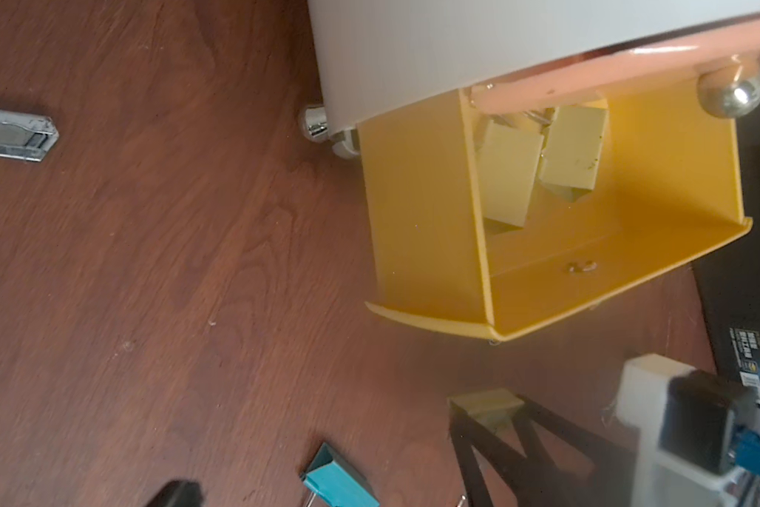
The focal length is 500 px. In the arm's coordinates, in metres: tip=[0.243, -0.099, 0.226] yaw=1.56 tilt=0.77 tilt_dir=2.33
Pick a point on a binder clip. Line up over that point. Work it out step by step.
Binder clip: pixel (335, 482)
Spot straight below the gripper: (154, 319)
Error right in the picture ≈ 0.108 m
Error up in the picture ≈ -0.108 m
Picture right, in the arm's axes = (cos(yaw), sin(yaw)) = (cos(1.56), sin(1.56)) = (0.011, 1.000)
Picture up, in the arm's axes = (-sin(yaw), cos(yaw)) = (-1.000, 0.011)
Move = error right × picture right + error up × picture up = 0.108 × (0.011, 1.000) + (-0.108) × (-1.000, 0.011) = (0.109, 0.107) m
Goal = tip + move = (0.243, -0.099) + (0.109, 0.107) = (0.352, 0.008) m
Length of the move = √(0.109² + 0.107²) = 0.153 m
Lined up to begin with (within 0.02 m)? 0.153 ≥ 0.02, so no
